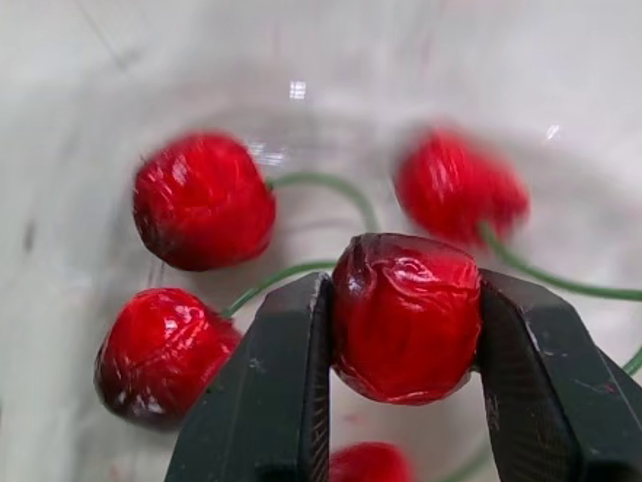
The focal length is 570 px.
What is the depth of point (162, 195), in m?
0.12
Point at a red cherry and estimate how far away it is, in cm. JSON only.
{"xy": [168, 344], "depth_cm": 11.6}
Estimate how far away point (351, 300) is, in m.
0.09
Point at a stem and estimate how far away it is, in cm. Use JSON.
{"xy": [342, 187], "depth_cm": 14.0}
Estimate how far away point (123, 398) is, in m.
0.12
